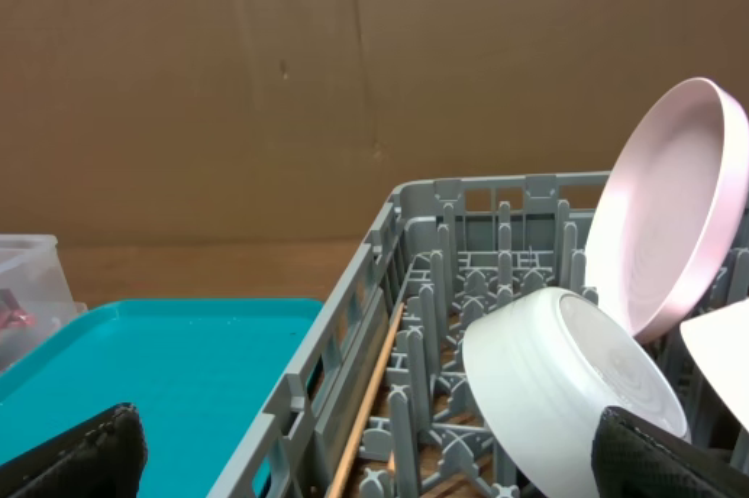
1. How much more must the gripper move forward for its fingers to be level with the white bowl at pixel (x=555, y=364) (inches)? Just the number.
3.6
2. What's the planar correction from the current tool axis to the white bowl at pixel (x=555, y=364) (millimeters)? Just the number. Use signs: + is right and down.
[80, 52]
